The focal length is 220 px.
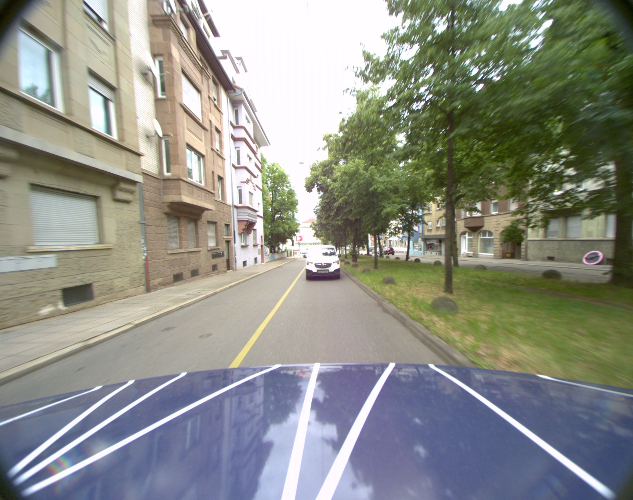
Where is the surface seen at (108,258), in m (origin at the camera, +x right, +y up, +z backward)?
(-6.66, -0.18, -7.06)

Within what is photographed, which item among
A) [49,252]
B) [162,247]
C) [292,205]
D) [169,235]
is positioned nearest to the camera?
[49,252]

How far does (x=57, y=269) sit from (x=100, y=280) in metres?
1.19

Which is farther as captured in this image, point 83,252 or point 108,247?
point 108,247

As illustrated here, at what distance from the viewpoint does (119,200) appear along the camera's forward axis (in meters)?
7.37

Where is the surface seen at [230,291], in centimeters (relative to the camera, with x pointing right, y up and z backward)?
(-400, -179, -1025)

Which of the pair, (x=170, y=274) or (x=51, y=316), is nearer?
(x=51, y=316)

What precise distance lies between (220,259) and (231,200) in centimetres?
497

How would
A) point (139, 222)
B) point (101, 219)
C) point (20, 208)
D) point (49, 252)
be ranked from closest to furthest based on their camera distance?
point (20, 208)
point (49, 252)
point (101, 219)
point (139, 222)

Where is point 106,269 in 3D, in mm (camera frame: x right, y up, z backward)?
(-6673, -548, -7006)

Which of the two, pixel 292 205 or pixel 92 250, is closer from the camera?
pixel 92 250

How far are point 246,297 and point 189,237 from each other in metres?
5.83

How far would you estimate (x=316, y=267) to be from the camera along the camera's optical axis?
1183 centimetres

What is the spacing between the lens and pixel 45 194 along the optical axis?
18.7ft

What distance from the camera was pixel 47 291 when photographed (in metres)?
5.48

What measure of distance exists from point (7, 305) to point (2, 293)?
266mm

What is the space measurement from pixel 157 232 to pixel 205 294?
336 cm

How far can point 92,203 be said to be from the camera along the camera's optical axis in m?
6.80

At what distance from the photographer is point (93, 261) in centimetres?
661

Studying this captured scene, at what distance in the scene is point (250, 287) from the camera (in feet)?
35.1

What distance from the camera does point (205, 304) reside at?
25.3 feet

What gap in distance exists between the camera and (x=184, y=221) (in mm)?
11051

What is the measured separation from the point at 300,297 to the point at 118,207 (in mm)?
6847
